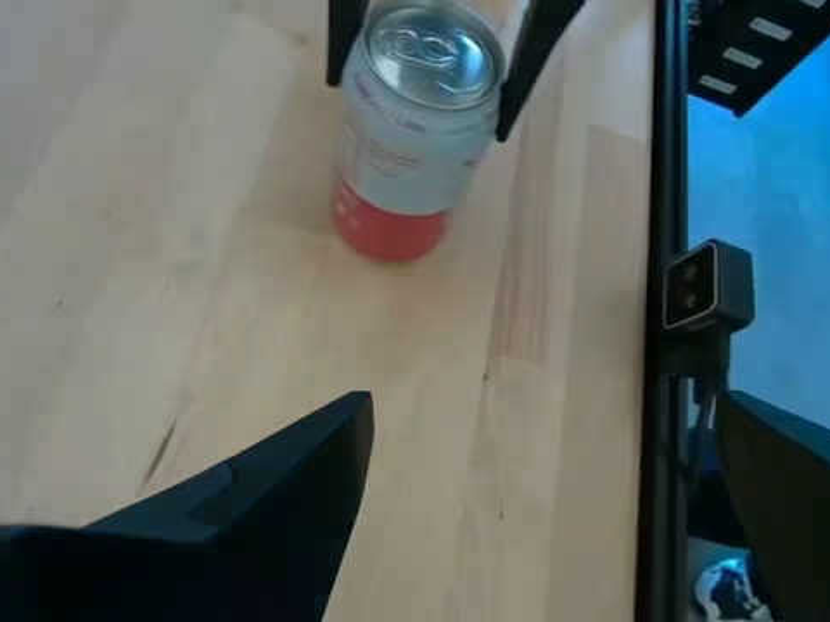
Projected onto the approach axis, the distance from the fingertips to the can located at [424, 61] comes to 13.1 cm.
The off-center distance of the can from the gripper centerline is 3.3 cm to the left.
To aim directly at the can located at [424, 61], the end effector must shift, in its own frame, up.
